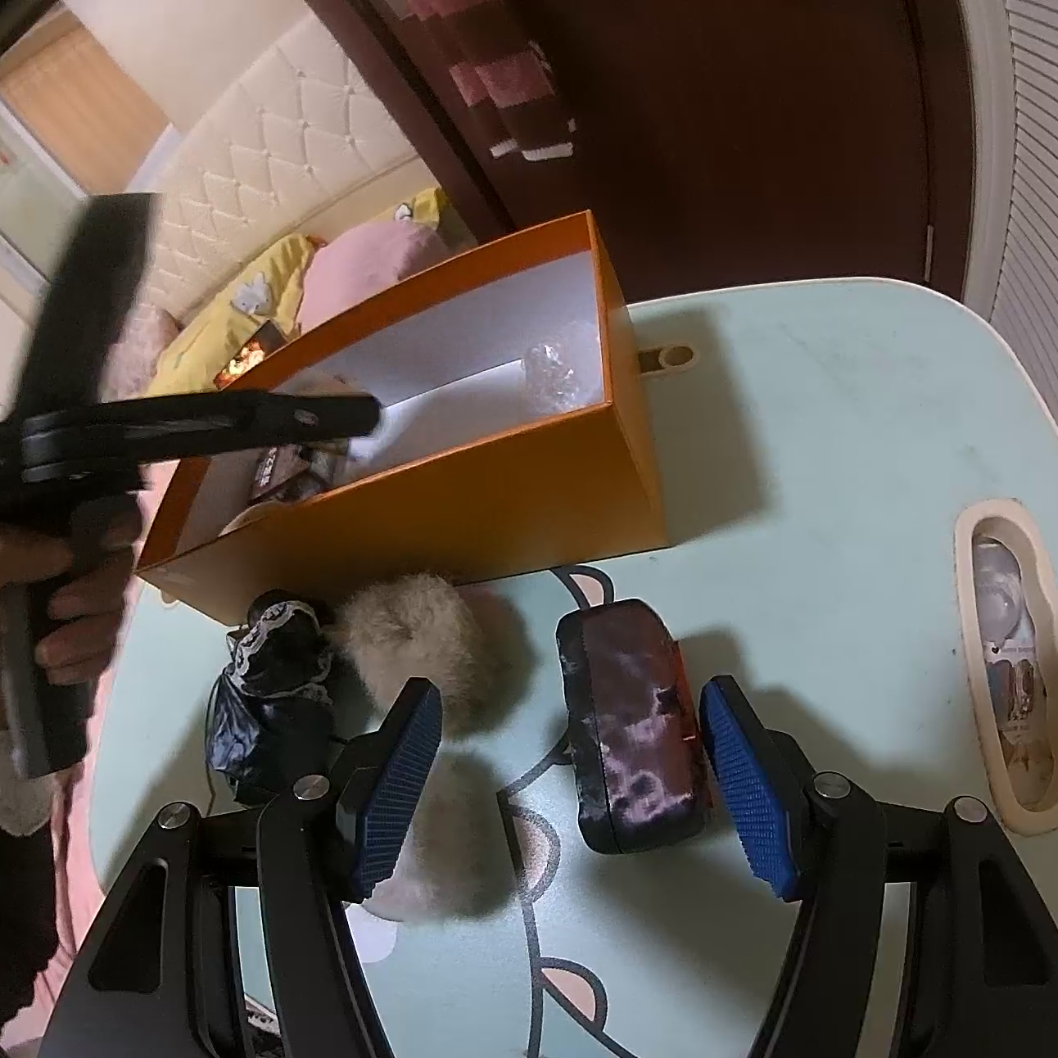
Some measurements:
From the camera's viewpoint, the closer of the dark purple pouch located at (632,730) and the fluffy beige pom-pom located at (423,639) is the dark purple pouch.
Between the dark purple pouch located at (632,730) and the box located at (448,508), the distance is 8 cm.
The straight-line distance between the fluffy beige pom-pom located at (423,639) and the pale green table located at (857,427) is 17 cm.
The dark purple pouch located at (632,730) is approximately 3 cm in width.
